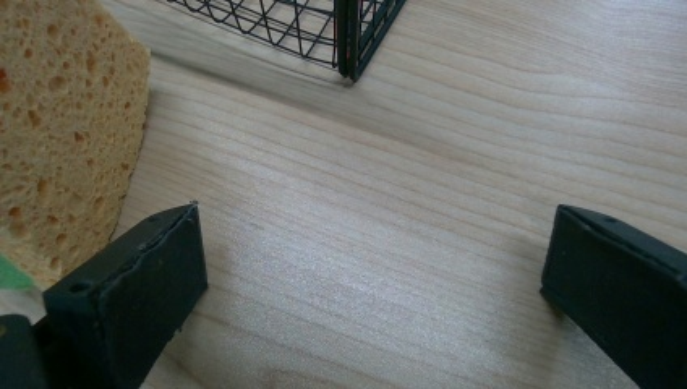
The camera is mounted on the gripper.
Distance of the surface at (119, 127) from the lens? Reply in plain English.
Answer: The surface at (119, 127) appears at a camera distance of 4.2 inches.
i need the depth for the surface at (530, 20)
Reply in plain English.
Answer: The depth of the surface at (530, 20) is 5.7 inches.
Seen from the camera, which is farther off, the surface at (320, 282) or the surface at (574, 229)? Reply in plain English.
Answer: Between the surface at (320, 282) and the surface at (574, 229), the object deeper in the scene is the surface at (320, 282).
